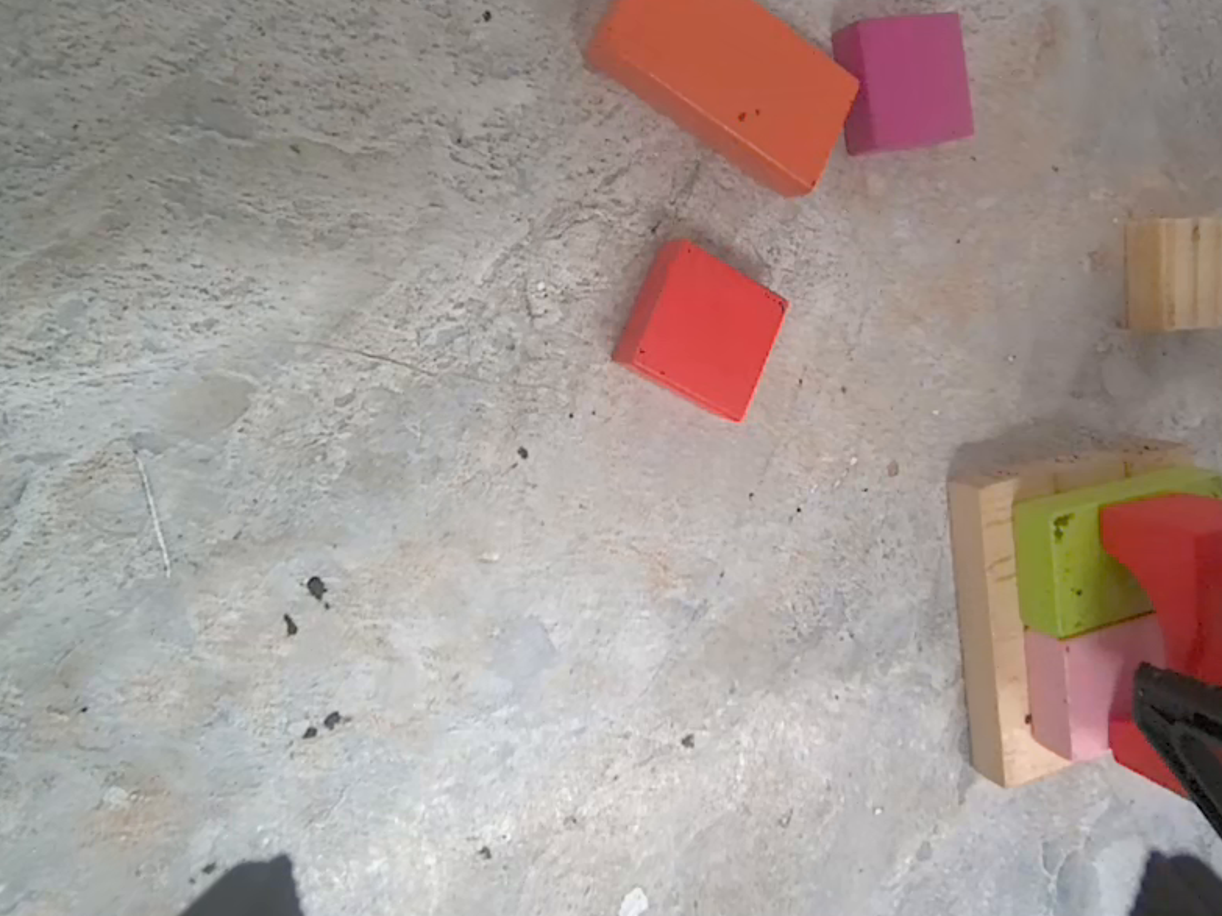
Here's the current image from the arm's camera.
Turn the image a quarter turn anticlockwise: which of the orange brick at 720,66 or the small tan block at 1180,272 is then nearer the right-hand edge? the small tan block
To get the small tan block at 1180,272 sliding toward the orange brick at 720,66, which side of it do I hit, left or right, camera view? right
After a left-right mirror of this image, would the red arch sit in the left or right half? left
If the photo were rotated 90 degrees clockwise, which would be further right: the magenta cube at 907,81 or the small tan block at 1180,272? the magenta cube
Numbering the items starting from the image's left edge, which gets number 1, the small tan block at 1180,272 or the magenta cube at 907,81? the magenta cube
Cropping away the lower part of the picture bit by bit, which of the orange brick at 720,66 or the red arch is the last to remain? the orange brick
